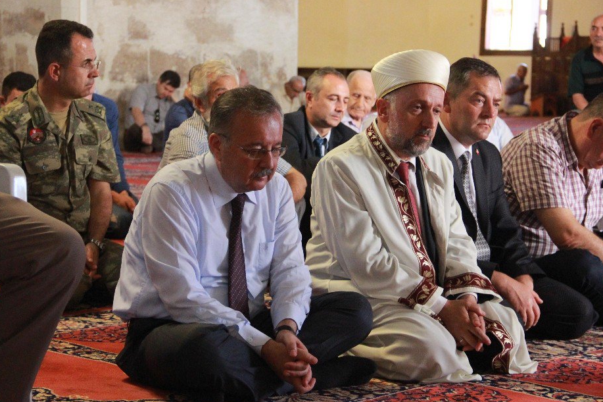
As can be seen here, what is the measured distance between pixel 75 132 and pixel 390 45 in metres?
17.2

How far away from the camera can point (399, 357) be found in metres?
3.14

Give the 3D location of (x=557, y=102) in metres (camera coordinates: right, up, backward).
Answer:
(5.23, 2.01, -18.12)

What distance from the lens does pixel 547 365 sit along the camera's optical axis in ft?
11.3

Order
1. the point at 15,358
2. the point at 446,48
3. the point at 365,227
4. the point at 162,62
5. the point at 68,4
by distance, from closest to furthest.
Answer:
the point at 15,358, the point at 365,227, the point at 68,4, the point at 162,62, the point at 446,48

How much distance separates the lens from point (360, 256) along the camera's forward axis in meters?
3.23

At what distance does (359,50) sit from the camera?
20.6 m

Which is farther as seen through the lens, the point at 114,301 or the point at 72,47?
the point at 72,47

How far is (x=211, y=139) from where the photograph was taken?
288cm

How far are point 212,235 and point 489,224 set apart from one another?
1.54 m

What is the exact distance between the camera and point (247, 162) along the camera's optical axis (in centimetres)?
281

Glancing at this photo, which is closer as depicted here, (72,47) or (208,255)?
(208,255)

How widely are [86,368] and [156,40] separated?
8.51 metres

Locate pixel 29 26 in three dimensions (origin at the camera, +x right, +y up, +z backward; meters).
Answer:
(-2.72, 1.75, -8.90)

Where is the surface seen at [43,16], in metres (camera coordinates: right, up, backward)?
(-2.58, 1.85, -8.87)

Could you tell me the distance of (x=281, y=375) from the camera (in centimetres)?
274

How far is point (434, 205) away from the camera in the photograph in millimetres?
3431

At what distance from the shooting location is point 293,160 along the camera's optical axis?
4.89 meters

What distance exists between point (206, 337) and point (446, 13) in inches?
745

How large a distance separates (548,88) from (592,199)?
14.9 meters

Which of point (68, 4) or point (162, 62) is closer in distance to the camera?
point (68, 4)

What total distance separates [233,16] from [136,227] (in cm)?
892

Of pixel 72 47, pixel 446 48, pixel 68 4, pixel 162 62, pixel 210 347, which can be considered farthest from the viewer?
pixel 446 48
